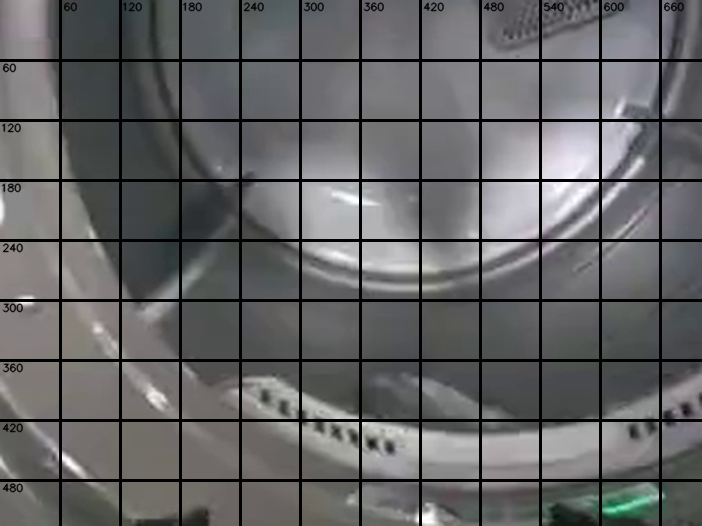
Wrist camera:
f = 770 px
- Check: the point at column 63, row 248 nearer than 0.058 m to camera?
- Yes
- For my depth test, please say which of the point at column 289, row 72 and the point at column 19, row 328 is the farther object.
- I'd go with the point at column 289, row 72.
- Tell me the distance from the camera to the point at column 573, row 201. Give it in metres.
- That's 0.063 m.
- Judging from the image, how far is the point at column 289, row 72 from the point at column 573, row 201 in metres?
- My estimate is 0.026 m.
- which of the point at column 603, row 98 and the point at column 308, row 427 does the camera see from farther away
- The point at column 603, row 98, it's more distant.
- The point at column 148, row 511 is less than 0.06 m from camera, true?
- Yes
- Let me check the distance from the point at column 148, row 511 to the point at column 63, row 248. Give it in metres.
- Estimated: 0.009 m.
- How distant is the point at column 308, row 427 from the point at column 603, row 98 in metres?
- They're about 0.046 m apart.
